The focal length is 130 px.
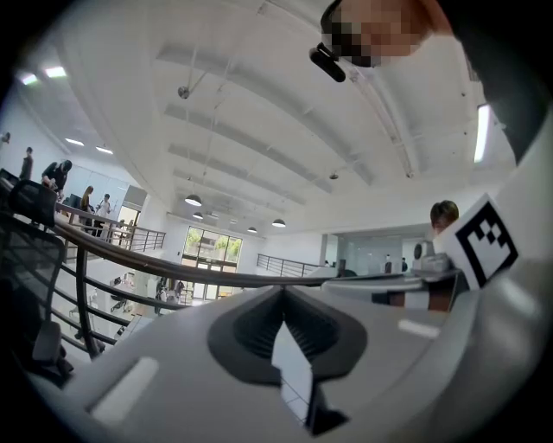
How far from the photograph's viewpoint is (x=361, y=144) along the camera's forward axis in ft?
7.847

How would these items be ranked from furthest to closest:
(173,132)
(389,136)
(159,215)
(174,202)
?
(174,202) > (159,215) > (173,132) > (389,136)

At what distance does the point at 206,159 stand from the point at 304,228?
14.641ft

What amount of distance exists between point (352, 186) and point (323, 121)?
8.508 ft

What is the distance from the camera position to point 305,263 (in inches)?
193.01

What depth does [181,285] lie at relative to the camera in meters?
4.950

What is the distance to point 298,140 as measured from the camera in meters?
2.810

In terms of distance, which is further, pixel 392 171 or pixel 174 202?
pixel 174 202

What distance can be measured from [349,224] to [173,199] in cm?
775.3

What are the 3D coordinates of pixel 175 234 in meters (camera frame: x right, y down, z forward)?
(-5.084, 0.643, 5.340)

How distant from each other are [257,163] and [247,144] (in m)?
0.897

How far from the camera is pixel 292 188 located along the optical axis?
496.3 cm

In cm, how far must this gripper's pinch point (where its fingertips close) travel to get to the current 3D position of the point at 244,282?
70.2

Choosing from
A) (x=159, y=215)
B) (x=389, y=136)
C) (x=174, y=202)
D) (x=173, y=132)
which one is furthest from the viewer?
(x=174, y=202)

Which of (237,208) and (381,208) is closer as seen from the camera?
(381,208)

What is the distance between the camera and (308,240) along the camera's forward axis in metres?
5.310

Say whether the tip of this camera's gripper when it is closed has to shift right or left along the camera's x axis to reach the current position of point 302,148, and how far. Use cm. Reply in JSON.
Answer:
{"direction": "right", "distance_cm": 56.8}

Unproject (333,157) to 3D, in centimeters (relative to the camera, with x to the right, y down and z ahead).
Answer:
(139.6, -168.4, 304.2)

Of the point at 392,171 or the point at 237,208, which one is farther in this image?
the point at 237,208

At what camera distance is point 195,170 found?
4184mm

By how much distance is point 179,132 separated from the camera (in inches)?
102.81

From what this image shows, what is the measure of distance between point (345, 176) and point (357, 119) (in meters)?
1.925

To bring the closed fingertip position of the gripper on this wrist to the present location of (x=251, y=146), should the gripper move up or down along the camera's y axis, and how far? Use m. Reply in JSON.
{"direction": "up", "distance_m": 1.990}

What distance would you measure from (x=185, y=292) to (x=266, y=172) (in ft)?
21.308

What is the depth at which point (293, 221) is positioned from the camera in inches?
237.02

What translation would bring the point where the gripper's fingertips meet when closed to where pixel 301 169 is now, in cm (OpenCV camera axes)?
(66.6, -168.2, 372.3)

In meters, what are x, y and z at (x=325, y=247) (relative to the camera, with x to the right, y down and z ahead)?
(1.762, 1.023, 4.878)
